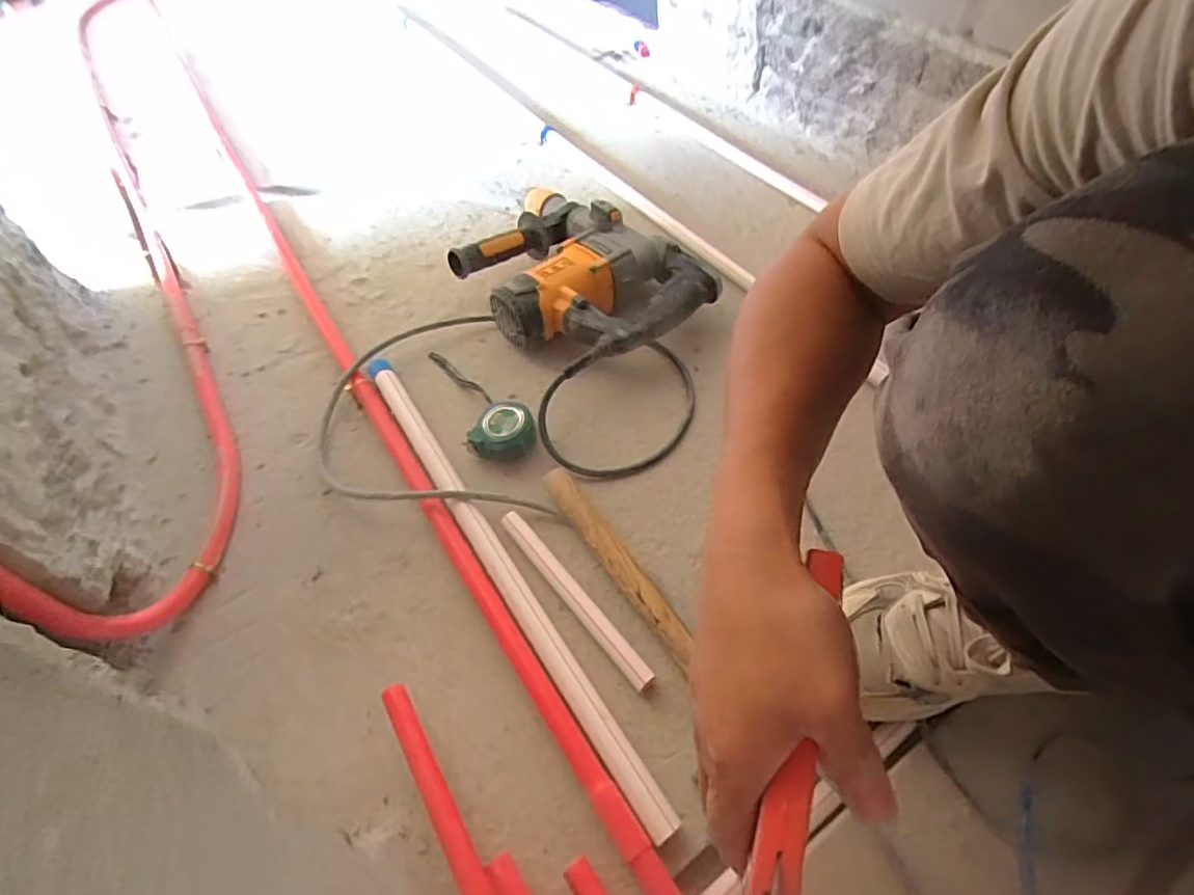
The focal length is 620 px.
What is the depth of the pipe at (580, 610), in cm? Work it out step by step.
Opposite edges: (505, 514), (650, 687)
Physical span ≈ 20.7 cm
Span in pixels = √((650 − 505)² + (687 − 514)²) = 226 px
Distance = focal length × physical span / span in pixels = 620 × 20.7 / 226 = 56.8 cm
